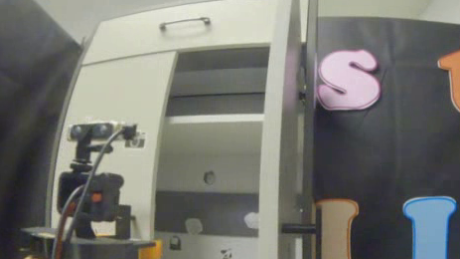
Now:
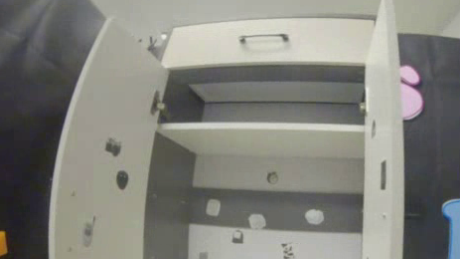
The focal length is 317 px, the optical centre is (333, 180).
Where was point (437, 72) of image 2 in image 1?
[396, 56]
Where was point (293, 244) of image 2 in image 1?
[233, 250]
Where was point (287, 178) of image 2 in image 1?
[225, 178]
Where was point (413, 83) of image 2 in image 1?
[369, 68]
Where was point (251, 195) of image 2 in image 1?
[187, 197]
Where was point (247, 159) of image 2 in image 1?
[183, 158]
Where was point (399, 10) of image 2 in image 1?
[370, 0]
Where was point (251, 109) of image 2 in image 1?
[189, 102]
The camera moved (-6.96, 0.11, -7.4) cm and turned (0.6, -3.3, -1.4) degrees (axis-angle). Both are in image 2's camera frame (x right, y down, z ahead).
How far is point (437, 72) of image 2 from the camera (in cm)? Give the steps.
In image 1: (396, 56)
Lens distortion: too large to triangulate
Estimated depth ≈ 69.3 cm
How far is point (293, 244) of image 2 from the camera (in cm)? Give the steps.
In image 1: (233, 250)
Lens distortion: too large to triangulate
Estimated depth ≈ 60.9 cm
